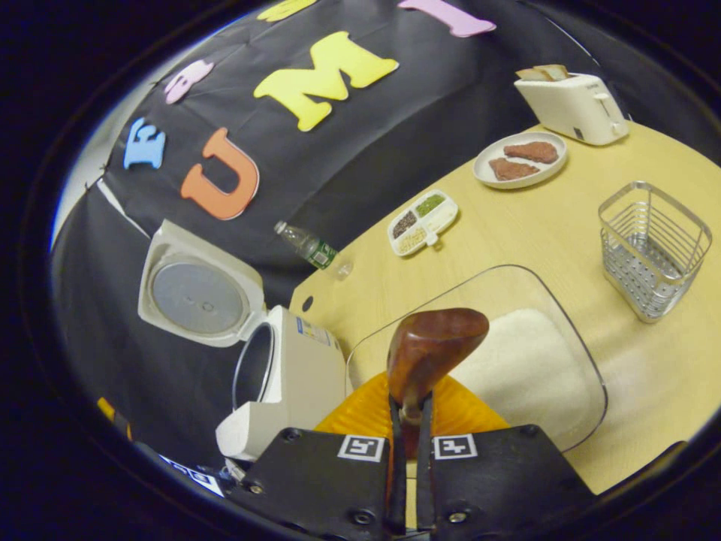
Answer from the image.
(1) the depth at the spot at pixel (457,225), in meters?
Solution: 0.415 m or so.
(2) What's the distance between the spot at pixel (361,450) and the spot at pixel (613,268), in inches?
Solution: They're about 10.6 in apart.
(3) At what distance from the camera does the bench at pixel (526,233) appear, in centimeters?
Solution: About 28.5 cm from the camera.
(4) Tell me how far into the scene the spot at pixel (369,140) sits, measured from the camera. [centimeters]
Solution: Maybe 59.2 cm.
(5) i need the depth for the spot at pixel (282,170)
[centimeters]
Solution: I'd estimate 67.6 cm.
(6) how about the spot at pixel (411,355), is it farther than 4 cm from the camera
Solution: Yes
